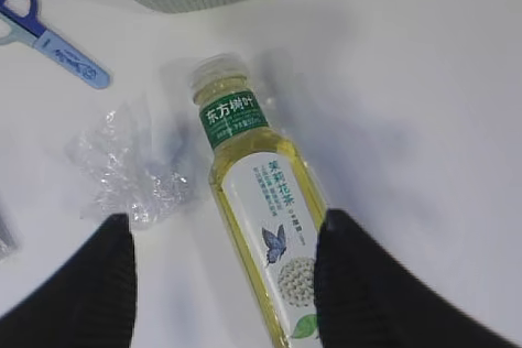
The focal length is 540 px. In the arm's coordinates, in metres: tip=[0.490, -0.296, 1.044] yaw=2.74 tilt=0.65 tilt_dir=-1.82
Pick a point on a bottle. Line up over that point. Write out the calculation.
Bottle: at (263, 213)
Going straight down, the gripper lands at: (256, 230)
Error right in the picture ≈ 0.004 m
Error up in the picture ≈ 0.010 m
Picture right, in the arm's axes = (cos(yaw), sin(yaw)) = (cos(2.74), sin(2.74)) = (-0.920, 0.391)
Picture up, in the arm's axes = (-sin(yaw), cos(yaw)) = (-0.391, -0.920)
Move = error right · picture right + error up · picture up = 0.004 · (-0.920, 0.391) + 0.010 · (-0.391, -0.920) = (-0.008, -0.008) m
New position = tip + move = (0.490, -0.296) + (-0.008, -0.008) = (0.482, -0.304) m
Length of the move = √((-0.008)² + (-0.008)²) = 0.011 m
Lined up before the move (within 0.02 m)? 0.011 < 0.02, so yes
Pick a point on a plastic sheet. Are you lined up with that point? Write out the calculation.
Plastic sheet: at (120, 169)
Going straight down, the gripper lands at: (256, 230)
Error right in the picture ≈ -0.101 m
Error up in the picture ≈ 0.046 m
Picture right, in the arm's axes = (cos(yaw), sin(yaw)) = (cos(2.74), sin(2.74)) = (-0.920, 0.391)
Picture up, in the arm's axes = (-sin(yaw), cos(yaw)) = (-0.391, -0.920)
Move = error right · picture right + error up · picture up = -0.101 · (-0.920, 0.391) + 0.046 · (-0.391, -0.920) = (0.075, -0.082) m
New position = tip + move = (0.490, -0.296) + (0.075, -0.082) = (0.565, -0.378) m
Length of the move = √(0.075² + (-0.082)²) = 0.111 m
Lined up (within 0.02 m)? 0.111 ≥ 0.02, so no
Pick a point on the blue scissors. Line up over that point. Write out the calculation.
Blue scissors: at (43, 40)
Going straight down, the gripper lands at: (256, 230)
Error right in the picture ≈ -0.167 m
Error up in the picture ≈ 0.150 m
Picture right, in the arm's axes = (cos(yaw), sin(yaw)) = (cos(2.74), sin(2.74)) = (-0.920, 0.391)
Picture up, in the arm's axes = (-sin(yaw), cos(yaw)) = (-0.391, -0.920)
Move = error right · picture right + error up · picture up = -0.167 · (-0.920, 0.391) + 0.150 · (-0.391, -0.920) = (0.095, -0.203) m
New position = tip + move = (0.490, -0.296) + (0.095, -0.203) = (0.585, -0.499) m
Length of the move = √(0.095² + (-0.203)²) = 0.224 m
Lined up before the move (within 0.02 m)? 0.224 ≥ 0.02, so no
